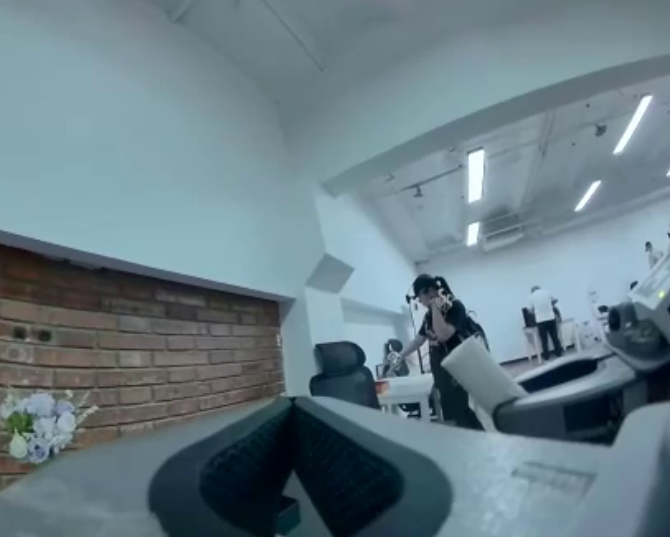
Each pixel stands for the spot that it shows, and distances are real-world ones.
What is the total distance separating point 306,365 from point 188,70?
5.565 ft

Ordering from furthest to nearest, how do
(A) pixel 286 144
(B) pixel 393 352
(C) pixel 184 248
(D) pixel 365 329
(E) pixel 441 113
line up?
(B) pixel 393 352 > (D) pixel 365 329 > (A) pixel 286 144 > (E) pixel 441 113 > (C) pixel 184 248

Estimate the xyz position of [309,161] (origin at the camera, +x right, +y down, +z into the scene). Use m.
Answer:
(-0.152, -0.714, 1.574)

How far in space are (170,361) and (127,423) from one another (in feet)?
0.83

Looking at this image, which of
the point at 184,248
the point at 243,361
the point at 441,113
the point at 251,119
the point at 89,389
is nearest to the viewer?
the point at 89,389

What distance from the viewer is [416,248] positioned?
5.34 meters

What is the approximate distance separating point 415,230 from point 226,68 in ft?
13.27

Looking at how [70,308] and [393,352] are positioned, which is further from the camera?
[393,352]

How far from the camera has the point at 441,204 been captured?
156.77 inches

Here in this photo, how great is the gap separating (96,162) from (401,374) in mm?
3013

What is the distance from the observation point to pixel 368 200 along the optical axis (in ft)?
11.36

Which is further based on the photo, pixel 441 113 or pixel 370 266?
pixel 370 266

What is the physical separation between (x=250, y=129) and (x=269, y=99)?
67.6 cm

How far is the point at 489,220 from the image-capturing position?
4.92 meters

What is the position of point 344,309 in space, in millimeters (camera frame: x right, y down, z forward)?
(80, 347, 2094)

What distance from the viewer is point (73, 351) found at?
430mm

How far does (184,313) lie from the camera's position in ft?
2.65

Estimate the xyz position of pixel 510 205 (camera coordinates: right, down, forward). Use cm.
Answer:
(341.1, -117.7, 441.7)

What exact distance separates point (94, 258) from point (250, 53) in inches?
70.83

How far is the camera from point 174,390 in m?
0.68

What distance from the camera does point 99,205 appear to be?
1.628 feet

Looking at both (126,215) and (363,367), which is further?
(363,367)

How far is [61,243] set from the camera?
0.39 metres
